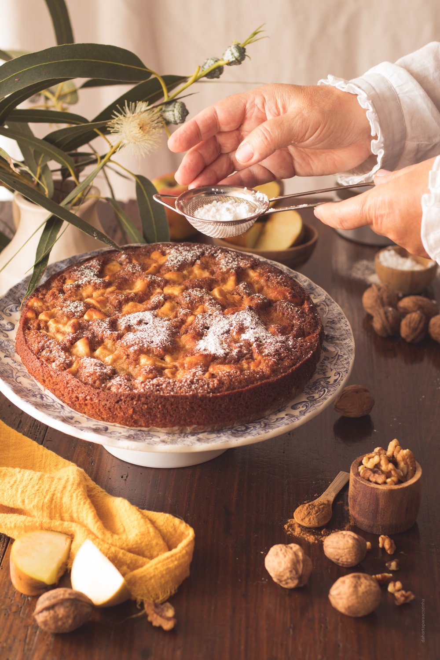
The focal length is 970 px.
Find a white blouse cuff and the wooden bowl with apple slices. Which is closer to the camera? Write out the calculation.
White blouse cuff: pixel (376, 130), depth ≈ 80.9 cm
Wooden bowl with apple slices: pixel (278, 233), depth ≈ 93.6 cm
Compare the depths: 80.9 < 93.6
Closer to the camera: white blouse cuff
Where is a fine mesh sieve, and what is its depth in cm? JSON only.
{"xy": [234, 195], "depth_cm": 81.5}
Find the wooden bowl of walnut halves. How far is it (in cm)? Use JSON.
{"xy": [384, 489], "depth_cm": 65.0}
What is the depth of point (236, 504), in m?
0.689
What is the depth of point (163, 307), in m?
0.748
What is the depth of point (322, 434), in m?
0.748
